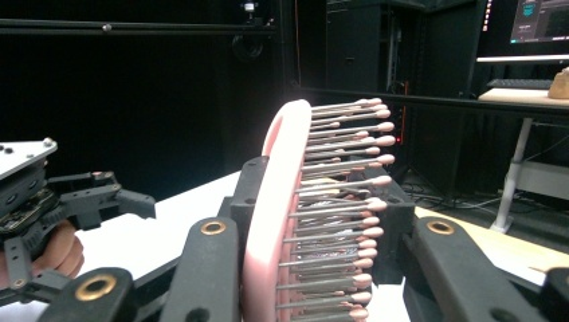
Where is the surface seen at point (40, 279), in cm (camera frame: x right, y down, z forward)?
(-16.9, 8.3, 20.2)

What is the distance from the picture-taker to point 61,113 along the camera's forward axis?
96.4 cm

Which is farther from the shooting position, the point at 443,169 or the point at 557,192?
the point at 443,169

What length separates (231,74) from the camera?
54.48 inches

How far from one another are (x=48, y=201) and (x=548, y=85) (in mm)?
1584

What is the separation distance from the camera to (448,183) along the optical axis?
1.656m

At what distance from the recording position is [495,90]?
1.175m

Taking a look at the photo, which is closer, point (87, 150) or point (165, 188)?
point (87, 150)

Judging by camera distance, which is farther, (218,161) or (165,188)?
(218,161)

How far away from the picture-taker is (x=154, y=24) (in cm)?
102.6

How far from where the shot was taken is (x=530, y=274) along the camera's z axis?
1.161ft

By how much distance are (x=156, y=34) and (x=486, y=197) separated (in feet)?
6.612

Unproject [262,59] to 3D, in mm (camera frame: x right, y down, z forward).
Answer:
(-108, -509, 1464)

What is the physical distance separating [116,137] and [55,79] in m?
0.260

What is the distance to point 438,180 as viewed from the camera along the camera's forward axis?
1760 millimetres

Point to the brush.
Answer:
(285, 167)

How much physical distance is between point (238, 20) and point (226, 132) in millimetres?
516

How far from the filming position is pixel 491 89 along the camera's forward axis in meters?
1.215
